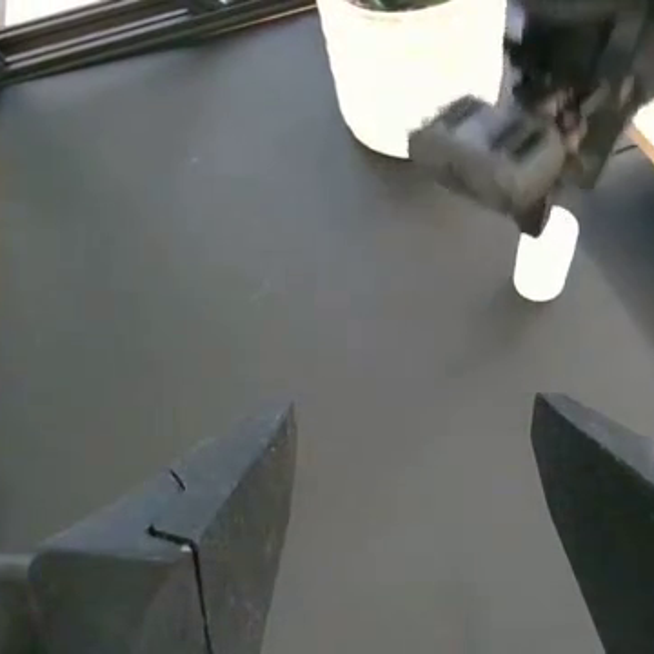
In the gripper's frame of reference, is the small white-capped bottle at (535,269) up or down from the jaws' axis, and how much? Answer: down by 4.1 cm
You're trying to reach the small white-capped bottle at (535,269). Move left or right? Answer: right
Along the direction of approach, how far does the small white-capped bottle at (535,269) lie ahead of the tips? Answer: 26.6 cm
